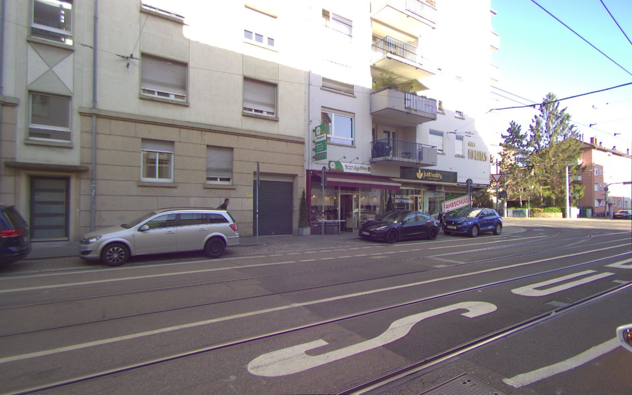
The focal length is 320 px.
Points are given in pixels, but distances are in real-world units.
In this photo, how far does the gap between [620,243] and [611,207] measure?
69118 millimetres

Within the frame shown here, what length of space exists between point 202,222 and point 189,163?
4442 mm

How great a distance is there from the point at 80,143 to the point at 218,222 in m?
5.94

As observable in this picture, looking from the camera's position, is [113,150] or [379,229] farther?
[379,229]

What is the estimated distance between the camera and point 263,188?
15817 millimetres

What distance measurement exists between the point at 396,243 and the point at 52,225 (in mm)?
12806

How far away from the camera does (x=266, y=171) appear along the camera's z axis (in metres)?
15.8

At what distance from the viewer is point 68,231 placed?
11339 millimetres

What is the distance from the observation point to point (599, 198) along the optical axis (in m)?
60.6

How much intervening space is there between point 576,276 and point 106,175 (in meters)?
14.4

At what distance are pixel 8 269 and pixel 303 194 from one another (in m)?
11.2

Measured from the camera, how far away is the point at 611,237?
14.7 meters

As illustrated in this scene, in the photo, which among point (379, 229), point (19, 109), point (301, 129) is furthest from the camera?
point (301, 129)

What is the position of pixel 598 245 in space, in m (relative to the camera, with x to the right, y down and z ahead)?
(10.35, 1.62, 11.96)

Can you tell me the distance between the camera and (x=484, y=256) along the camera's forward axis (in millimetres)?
9501

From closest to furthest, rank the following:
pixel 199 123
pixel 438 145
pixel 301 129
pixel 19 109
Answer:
pixel 19 109, pixel 199 123, pixel 301 129, pixel 438 145

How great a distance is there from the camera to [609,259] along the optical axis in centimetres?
894

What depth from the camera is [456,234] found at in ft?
57.3

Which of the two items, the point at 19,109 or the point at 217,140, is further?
the point at 217,140

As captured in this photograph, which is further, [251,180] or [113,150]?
[251,180]

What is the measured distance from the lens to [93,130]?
38.4ft

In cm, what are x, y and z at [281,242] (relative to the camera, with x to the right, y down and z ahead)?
(-149, 166, 1323)

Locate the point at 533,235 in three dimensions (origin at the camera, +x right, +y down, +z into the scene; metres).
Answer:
(10.53, 1.68, 15.90)
